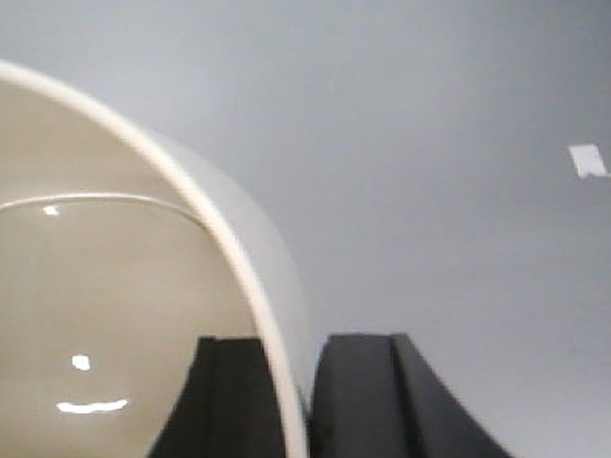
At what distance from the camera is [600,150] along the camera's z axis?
139.7 cm

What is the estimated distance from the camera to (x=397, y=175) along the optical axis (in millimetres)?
1324

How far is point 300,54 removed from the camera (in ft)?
4.310

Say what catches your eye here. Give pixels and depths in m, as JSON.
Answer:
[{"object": "white bin", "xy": [10, 301], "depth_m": 0.179}]

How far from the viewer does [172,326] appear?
18.0cm

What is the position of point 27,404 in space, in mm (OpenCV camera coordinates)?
(-65, 41, 183)

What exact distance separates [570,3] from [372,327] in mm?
758

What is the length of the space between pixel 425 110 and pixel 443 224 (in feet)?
0.722

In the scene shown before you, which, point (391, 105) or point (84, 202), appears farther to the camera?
point (391, 105)

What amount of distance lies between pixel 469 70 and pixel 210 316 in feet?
4.468

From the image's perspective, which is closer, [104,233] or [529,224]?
[104,233]

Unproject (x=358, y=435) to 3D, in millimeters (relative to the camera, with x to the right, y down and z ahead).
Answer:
(6, 25, 94)

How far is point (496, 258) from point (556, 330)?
15.0 centimetres

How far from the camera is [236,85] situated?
116.9cm

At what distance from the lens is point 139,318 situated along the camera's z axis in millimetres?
182

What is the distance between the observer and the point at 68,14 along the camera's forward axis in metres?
1.162

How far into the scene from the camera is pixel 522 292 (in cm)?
126.8
